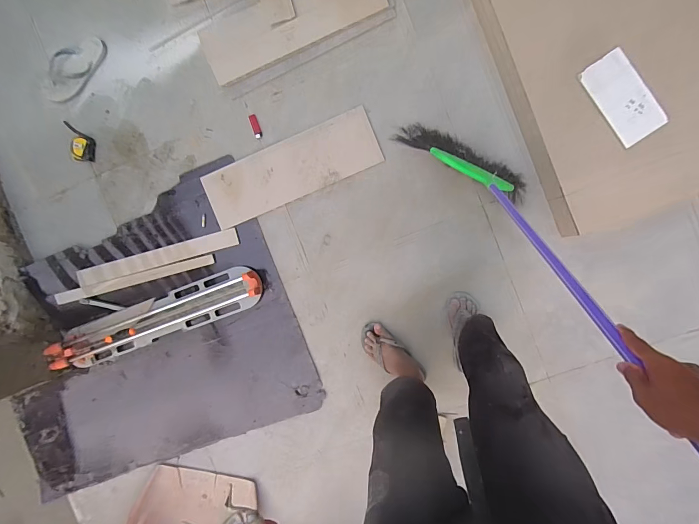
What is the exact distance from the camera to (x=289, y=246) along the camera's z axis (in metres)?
1.16

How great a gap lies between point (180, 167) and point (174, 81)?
0.28m

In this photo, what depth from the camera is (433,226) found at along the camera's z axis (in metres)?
1.11

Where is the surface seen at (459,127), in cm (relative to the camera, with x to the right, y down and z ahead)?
(35.5, -43.5, 112.7)

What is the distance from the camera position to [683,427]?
0.35 m

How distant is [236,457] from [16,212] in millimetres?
1153

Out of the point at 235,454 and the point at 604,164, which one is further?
the point at 235,454

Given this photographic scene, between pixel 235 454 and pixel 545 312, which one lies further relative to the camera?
pixel 235 454

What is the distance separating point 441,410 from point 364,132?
0.91m

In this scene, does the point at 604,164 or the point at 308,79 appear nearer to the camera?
the point at 604,164

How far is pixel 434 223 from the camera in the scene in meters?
1.11

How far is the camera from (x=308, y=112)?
1.15 m

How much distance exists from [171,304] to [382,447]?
33.15 inches

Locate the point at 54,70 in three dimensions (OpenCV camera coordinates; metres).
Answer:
(-1.005, -0.655, 1.187)

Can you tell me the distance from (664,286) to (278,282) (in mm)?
1191

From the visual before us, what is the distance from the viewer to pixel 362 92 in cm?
113.8

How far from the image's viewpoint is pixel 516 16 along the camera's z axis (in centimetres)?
100.2

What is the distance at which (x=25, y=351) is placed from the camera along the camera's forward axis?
3.448ft

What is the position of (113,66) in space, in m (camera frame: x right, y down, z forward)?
(-0.803, -0.665, 1.185)

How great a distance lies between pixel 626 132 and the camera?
95.8 cm

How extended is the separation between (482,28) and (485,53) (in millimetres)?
72
